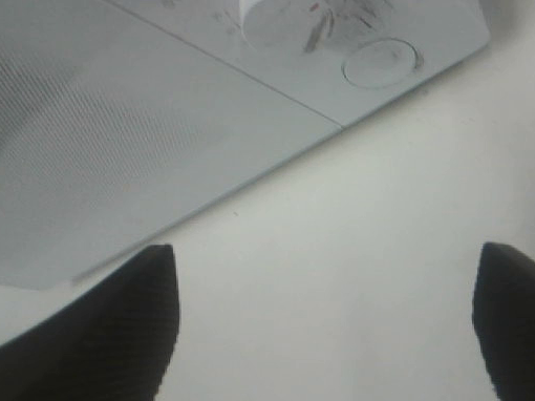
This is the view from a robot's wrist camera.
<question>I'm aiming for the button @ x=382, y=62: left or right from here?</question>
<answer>right</answer>
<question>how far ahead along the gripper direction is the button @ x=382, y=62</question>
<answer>approx. 14.6 centimetres</answer>
